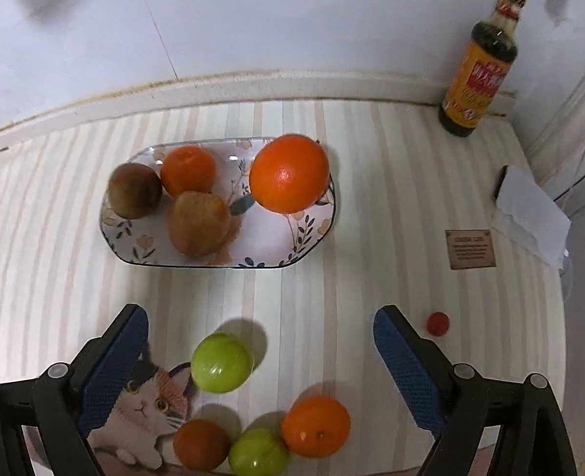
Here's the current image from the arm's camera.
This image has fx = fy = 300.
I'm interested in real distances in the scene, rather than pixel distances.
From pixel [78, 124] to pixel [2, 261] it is 26.8 cm.
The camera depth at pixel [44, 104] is 34.3 cm.
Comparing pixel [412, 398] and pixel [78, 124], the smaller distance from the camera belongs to pixel [412, 398].
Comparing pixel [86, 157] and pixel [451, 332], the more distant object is pixel [86, 157].
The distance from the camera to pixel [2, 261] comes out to 31.1 cm.
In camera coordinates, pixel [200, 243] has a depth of 27.4 cm.
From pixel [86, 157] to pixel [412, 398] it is 48.8 cm.
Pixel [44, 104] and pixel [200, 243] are 40.6 cm apart.
